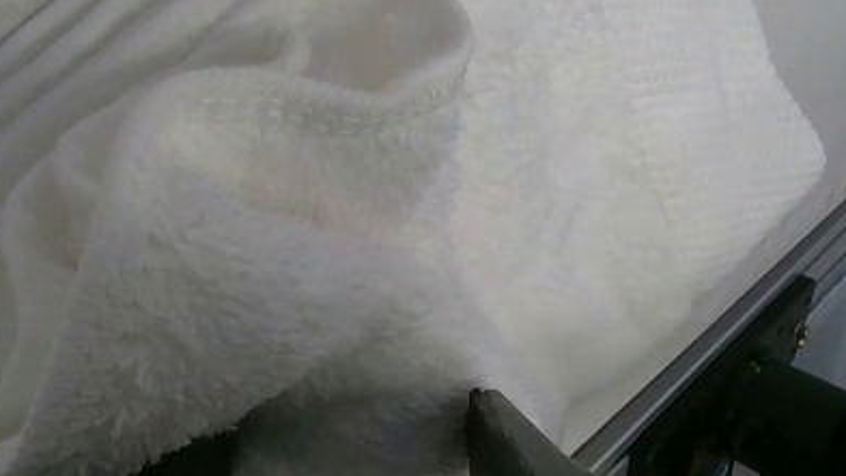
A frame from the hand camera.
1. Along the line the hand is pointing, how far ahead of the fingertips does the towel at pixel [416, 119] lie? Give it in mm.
~16 mm
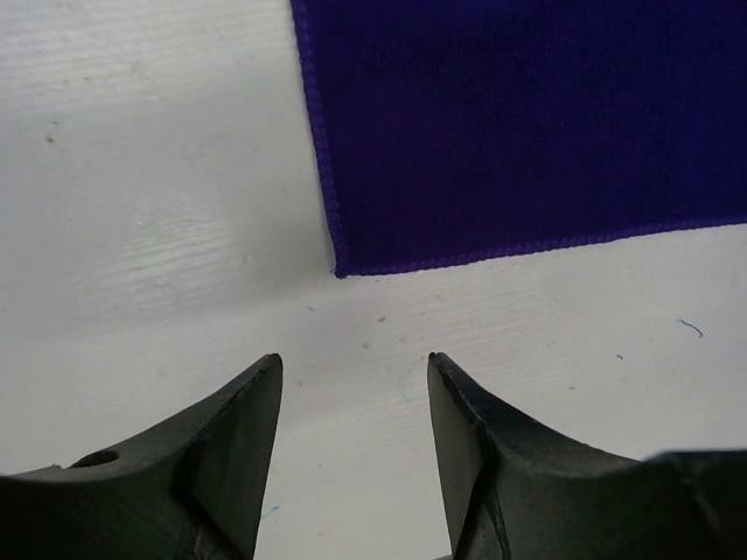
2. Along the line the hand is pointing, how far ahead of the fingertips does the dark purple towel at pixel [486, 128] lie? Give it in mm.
~90 mm
